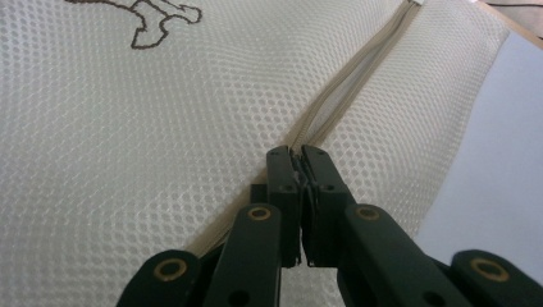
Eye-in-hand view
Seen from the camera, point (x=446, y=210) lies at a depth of 15.2 cm.
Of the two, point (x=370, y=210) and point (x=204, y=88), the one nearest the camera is point (x=370, y=210).
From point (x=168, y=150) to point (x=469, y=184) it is 16.8 cm.
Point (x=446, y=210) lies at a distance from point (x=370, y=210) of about 10.9 cm.
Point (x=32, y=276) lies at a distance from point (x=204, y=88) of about 10.3 cm.
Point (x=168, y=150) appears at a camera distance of 12.8 cm.
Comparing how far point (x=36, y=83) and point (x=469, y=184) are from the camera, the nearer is point (x=36, y=83).
